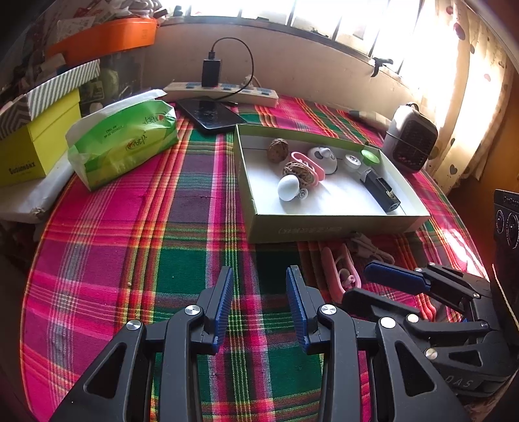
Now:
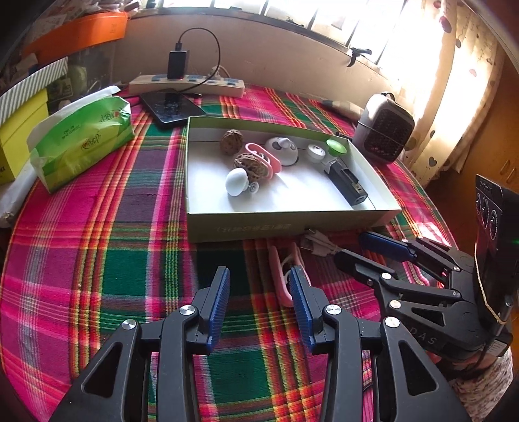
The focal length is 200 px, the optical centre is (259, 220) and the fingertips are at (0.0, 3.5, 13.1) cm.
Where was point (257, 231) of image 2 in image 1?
[312, 233]
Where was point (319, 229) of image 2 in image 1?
[363, 233]
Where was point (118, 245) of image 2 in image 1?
[173, 244]
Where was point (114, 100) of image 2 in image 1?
[157, 104]
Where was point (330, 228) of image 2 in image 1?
[371, 232]
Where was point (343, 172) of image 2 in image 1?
[378, 180]
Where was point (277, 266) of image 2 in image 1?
[332, 265]
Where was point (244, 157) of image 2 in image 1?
[294, 165]
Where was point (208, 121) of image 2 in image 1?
[253, 129]
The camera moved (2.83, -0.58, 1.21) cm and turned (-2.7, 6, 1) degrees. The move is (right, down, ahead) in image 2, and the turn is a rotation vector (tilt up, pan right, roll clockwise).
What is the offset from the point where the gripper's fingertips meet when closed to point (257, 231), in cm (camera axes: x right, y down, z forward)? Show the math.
In image 1: (312, 233)
Lens distortion: small
With the camera's turn undone = (312, 233) rotated by (2.7, -6, -1) degrees = (290, 223)
Parallax in x = 290 - 257 = 33 px
Pixels from centre = 290 - 259 = 31 px
Depth = (focal length × move right - pixels from centre × move ahead) / parallax = (200 × 2.83 - 31 × 1.21) / 33 = (566 - 37.51) / 33 = 528.49 / 33 = 16.0 cm
Right of the camera = (x - centre x) × depth / focal length = (257 - 259) × 16.0 / 200 = -0.2 cm
Down from the camera = (y - centre y) × depth / focal length = (231 - 220) × 16.0 / 200 = 0.9 cm
From the fingertips = (right, down, depth) - fingertips = (-0.2, 0.9, 16.0) - (0.0, 3.5, 13.1) = (-0.2, -2.6, 2.9) cm
If I closed now, would that point be between the fingertips? no
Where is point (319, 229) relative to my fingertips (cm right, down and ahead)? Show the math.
In image 1: (363, 233)
Lens distortion: too large to triangulate
Depth ≈ 18.1 cm
Right of the camera ≈ 5.6 cm
Down from the camera ≈ 0.8 cm
From the fingertips = (right, down, depth) - fingertips = (5.6, 0.8, 18.1) - (0.0, 3.5, 13.1) = (5.6, -2.7, 5.0) cm
If I closed now, would that point be between the fingertips? no
